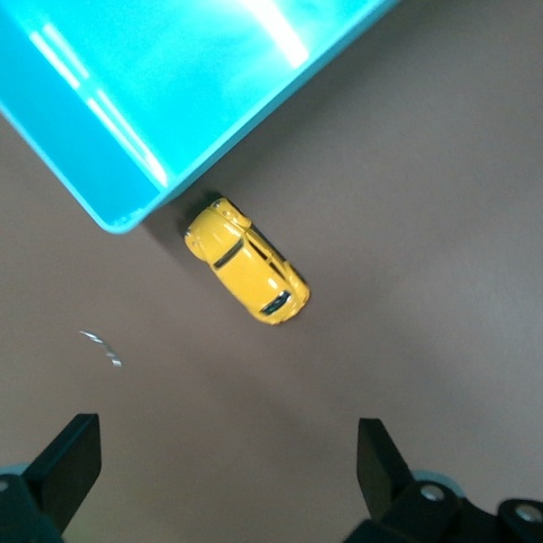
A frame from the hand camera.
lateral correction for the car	left
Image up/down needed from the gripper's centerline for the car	up
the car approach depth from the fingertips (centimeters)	16.2
